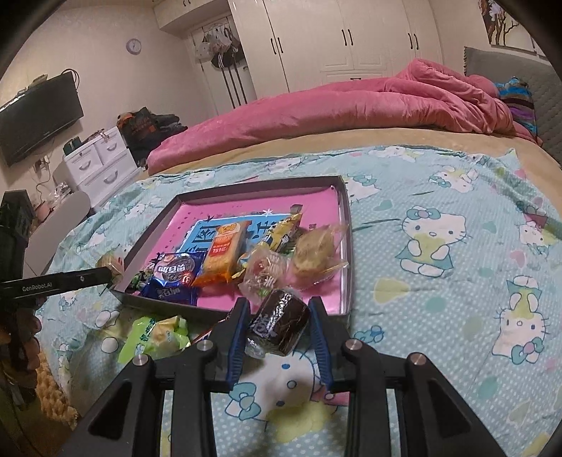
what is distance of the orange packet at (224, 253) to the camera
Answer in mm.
228 mm.
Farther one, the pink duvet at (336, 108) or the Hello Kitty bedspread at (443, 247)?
The pink duvet.
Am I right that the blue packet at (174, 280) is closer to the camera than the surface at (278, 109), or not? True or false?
True.
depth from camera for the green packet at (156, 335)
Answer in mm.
168 mm.
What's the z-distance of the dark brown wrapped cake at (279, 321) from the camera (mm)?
99 mm.
